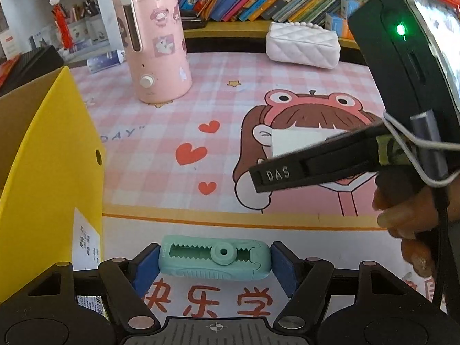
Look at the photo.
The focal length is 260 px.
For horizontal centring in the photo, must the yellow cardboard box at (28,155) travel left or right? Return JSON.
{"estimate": "right"}
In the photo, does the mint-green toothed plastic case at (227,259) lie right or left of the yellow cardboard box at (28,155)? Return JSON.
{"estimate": "right"}
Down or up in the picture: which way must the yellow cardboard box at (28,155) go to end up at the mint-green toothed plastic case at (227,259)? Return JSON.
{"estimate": "down"}
